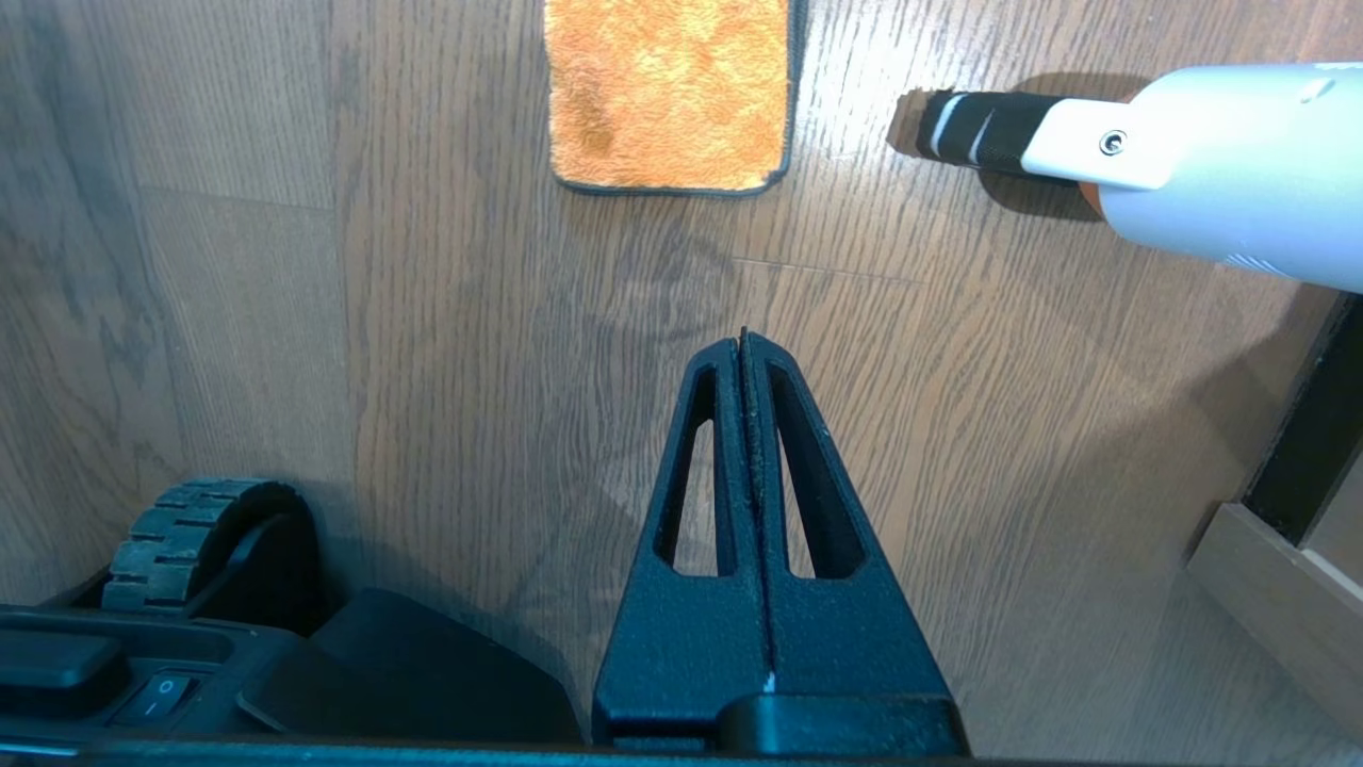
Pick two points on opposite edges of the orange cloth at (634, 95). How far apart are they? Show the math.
Real size: about 13.5 cm
Opposite edges: (551, 95), (787, 95)
Apparent size = 787 - 551 = 236 px
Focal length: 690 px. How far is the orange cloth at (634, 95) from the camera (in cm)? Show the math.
Depth = focal length * real size / apparent size = 690 * 13.5 / 236 = 39.5 cm
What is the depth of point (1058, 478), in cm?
47.7
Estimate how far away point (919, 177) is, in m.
0.408
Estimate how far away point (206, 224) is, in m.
0.439
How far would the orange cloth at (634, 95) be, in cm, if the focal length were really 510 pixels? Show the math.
Depth = focal length * real size / apparent size = 510 * 13.5 / 236 = 29.2 cm
